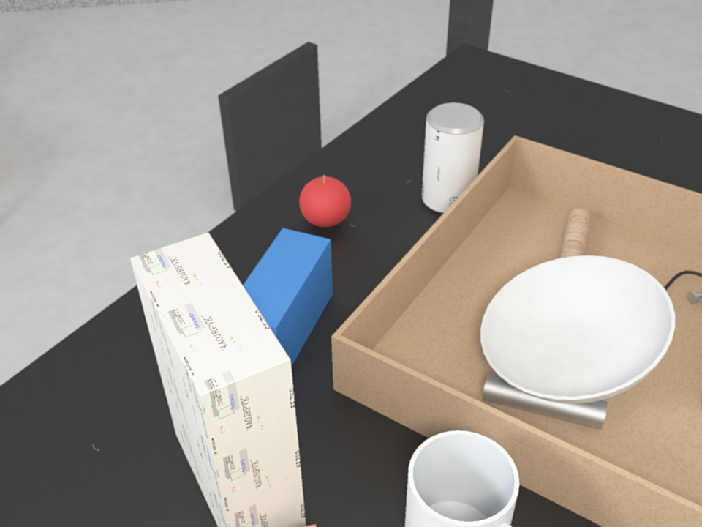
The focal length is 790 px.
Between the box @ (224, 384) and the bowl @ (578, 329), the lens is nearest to the box.
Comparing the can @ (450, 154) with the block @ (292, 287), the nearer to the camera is the block.
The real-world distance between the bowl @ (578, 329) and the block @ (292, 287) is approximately 28 cm.
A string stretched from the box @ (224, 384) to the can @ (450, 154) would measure 50 cm.
